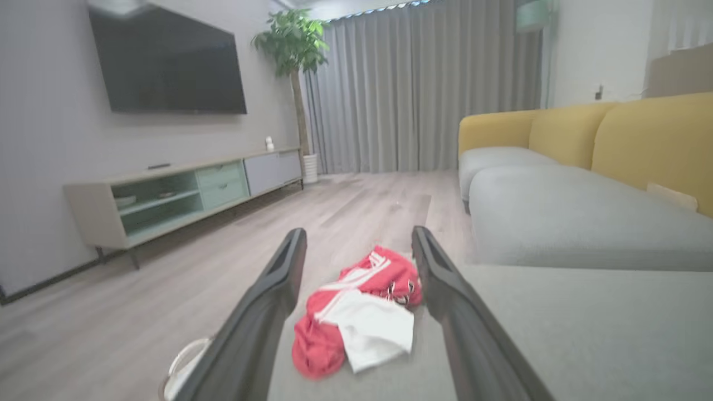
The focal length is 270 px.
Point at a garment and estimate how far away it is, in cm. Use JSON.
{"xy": [359, 314], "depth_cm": 34.7}
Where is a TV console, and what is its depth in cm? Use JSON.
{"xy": [183, 192], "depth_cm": 182.9}
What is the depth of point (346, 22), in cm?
364.4
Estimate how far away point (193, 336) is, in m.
0.946
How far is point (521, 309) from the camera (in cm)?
37.1
